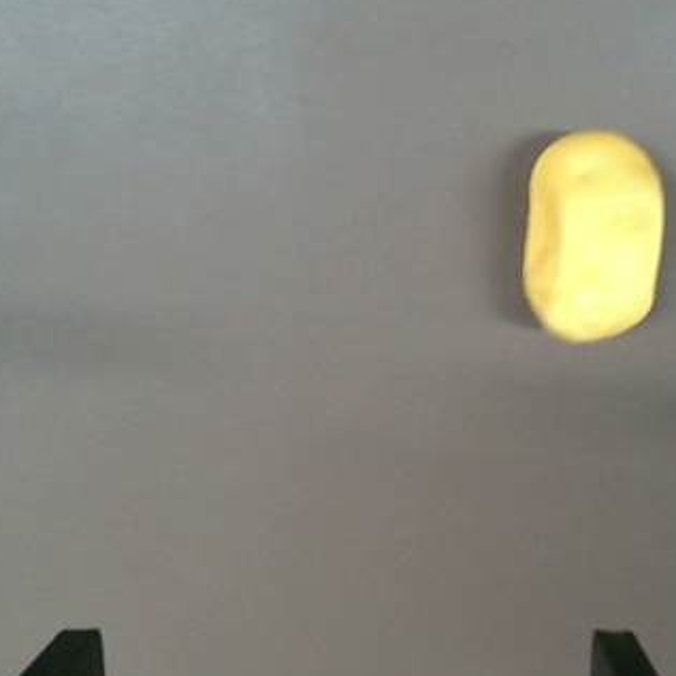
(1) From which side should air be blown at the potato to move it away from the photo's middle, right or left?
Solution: left
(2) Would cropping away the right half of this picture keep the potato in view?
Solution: no
